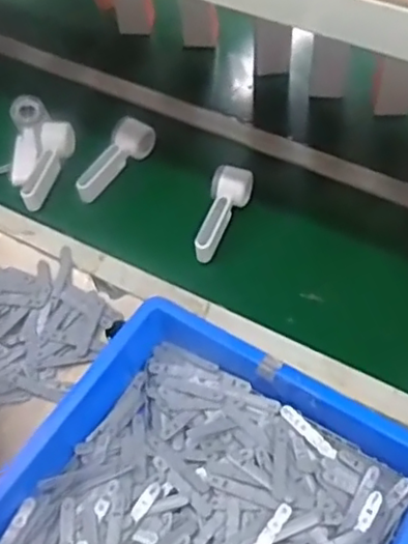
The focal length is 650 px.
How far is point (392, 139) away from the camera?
3.687 ft

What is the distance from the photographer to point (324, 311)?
0.907m

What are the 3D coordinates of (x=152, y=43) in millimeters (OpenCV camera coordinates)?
(-96, -434, 1247)

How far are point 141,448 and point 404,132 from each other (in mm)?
695

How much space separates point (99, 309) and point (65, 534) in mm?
309

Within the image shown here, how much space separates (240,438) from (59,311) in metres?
0.315

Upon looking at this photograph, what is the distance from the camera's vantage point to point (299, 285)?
3.048 feet

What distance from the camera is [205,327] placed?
80.4 centimetres

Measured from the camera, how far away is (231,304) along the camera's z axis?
93.0 cm

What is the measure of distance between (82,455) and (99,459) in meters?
0.023

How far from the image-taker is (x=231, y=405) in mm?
800

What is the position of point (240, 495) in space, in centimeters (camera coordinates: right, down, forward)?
(4.3, 25.6, 74.5)

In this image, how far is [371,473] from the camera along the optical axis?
0.745 m

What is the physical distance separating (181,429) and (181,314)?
0.140m

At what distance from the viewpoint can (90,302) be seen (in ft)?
3.040

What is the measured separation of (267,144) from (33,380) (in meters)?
0.537

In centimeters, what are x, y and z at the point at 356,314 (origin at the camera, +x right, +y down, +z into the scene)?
(21.4, 6.0, 90.5)

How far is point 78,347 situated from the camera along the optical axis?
0.885 metres
